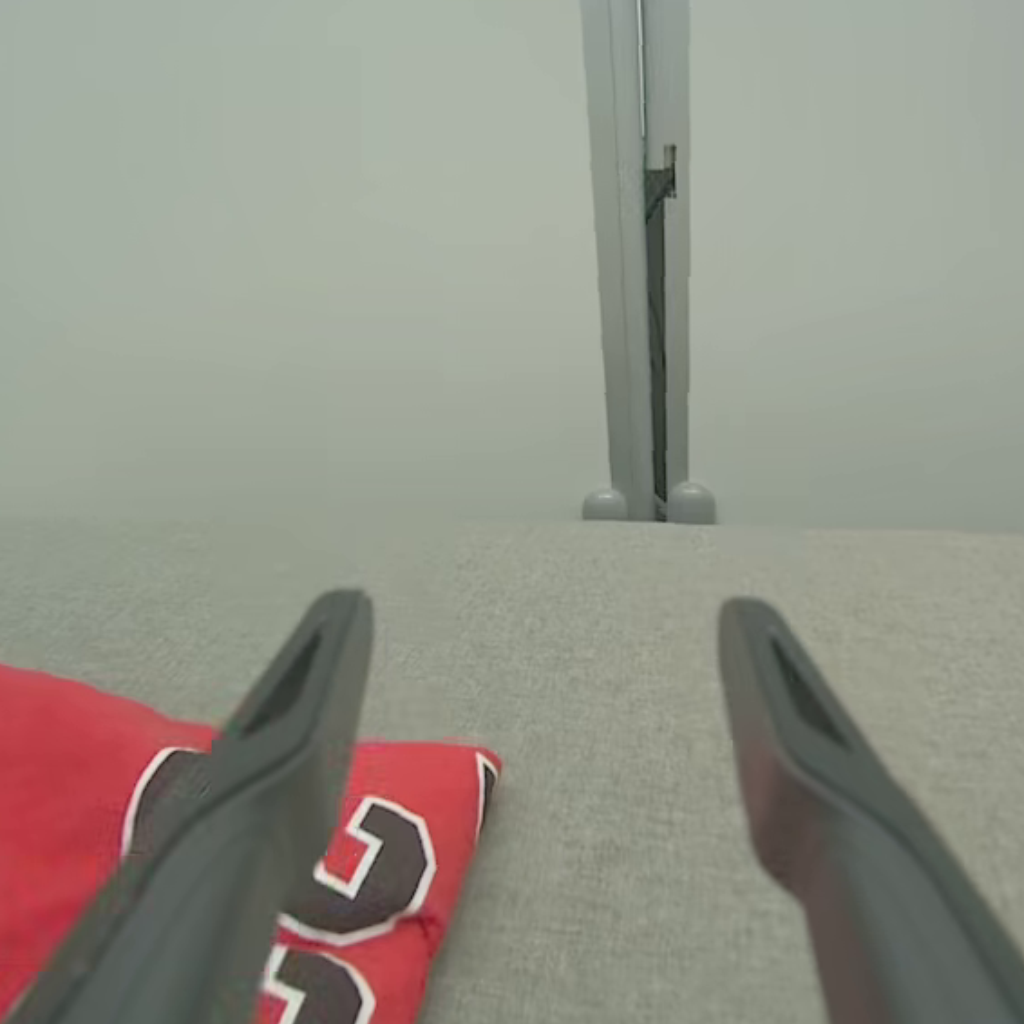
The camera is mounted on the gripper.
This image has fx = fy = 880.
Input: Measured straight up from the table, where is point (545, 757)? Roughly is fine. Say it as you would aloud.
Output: Zero centimetres.
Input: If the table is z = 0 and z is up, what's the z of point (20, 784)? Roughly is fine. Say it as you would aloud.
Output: Four centimetres.
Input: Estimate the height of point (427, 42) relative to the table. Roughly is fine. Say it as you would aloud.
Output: Twenty-one centimetres.
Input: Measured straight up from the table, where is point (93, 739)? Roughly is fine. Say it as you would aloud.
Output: Five centimetres.
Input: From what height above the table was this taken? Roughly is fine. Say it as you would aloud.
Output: Nineteen centimetres.
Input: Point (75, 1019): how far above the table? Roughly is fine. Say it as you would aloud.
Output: Fourteen centimetres.
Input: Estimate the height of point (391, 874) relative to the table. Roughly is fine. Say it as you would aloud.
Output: Three centimetres.
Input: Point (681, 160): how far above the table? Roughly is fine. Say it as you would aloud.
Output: Thirteen centimetres.
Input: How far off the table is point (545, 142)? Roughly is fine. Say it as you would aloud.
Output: Fourteen centimetres.
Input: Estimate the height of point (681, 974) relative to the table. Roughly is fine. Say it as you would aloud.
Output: Zero centimetres.
